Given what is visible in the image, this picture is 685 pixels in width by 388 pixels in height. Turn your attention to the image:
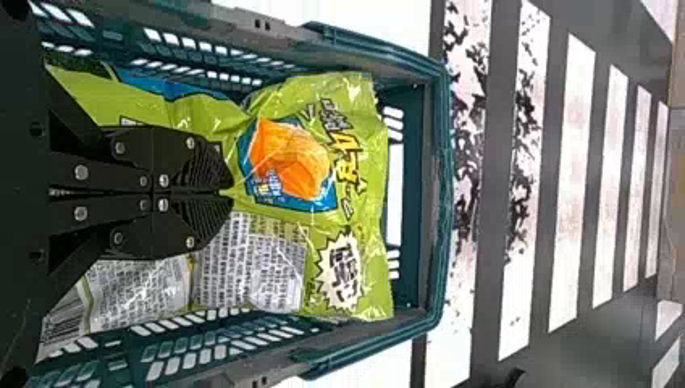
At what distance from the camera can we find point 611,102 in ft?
10.53

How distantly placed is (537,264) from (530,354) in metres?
0.66

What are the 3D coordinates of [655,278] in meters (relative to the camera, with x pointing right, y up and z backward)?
(4.241, -1.177, -4.715)

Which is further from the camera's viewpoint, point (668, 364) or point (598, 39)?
point (668, 364)

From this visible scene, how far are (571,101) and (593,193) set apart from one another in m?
0.94

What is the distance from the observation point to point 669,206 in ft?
16.01

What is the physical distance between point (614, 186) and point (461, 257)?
8.507ft

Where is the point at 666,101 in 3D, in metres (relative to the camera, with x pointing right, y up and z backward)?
(4.195, 1.185, -4.505)

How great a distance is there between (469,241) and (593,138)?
1944 mm

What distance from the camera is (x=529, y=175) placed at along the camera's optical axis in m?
2.30

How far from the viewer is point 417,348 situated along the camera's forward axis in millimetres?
1713

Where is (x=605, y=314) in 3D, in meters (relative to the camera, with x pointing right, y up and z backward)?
(2.616, -1.220, -3.460)

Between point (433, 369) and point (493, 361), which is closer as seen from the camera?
point (433, 369)

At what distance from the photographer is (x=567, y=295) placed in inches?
111.65

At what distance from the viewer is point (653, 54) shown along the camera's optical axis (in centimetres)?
397.0

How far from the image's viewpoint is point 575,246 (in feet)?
9.47

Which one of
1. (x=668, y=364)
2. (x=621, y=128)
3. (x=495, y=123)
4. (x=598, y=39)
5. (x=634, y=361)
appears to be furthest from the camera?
(x=668, y=364)

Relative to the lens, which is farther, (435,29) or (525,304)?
(525,304)

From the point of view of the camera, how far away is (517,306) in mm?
2320

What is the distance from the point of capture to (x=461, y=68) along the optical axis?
5.867ft

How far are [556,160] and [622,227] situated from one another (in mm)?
1869

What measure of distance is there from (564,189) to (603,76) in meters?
1.22

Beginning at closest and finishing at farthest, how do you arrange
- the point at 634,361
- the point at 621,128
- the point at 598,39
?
1. the point at 598,39
2. the point at 621,128
3. the point at 634,361
